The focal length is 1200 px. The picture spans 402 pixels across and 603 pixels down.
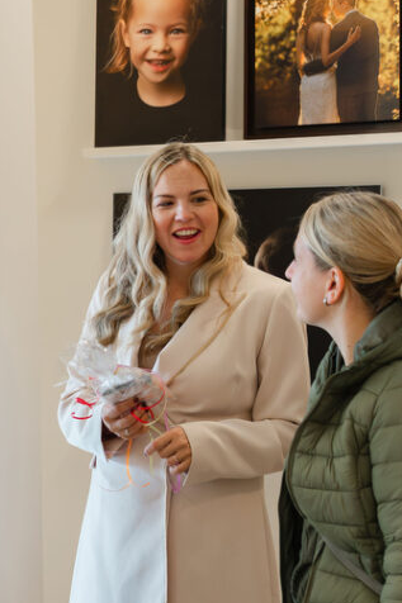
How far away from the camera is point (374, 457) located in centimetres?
167

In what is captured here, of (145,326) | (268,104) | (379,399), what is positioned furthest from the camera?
(268,104)

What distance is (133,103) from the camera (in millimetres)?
3719

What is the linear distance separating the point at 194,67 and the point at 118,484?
5.07ft

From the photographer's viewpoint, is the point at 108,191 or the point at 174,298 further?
the point at 108,191

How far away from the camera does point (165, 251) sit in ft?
8.45

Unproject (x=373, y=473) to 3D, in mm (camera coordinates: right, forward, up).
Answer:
(241, 1669, -239)

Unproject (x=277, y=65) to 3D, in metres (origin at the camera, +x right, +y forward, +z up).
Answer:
(0.21, 3.48, 0.66)

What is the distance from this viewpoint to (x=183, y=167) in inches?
98.7

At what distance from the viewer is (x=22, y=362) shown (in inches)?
112

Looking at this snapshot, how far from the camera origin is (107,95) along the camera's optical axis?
12.3ft

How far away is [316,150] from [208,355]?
113 cm

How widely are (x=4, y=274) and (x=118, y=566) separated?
73 cm

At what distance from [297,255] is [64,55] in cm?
222

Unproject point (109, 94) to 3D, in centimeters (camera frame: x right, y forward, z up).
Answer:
(-28, 375, 63)

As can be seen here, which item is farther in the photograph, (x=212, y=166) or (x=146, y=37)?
(x=146, y=37)

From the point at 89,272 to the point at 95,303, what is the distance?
118 cm

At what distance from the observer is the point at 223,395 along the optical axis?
8.22 feet

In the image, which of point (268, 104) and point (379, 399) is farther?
point (268, 104)

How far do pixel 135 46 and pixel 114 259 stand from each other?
128 centimetres

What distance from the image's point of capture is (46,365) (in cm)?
390

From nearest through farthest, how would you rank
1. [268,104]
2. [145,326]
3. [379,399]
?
1. [379,399]
2. [145,326]
3. [268,104]

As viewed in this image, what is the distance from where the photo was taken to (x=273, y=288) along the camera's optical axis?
100 inches
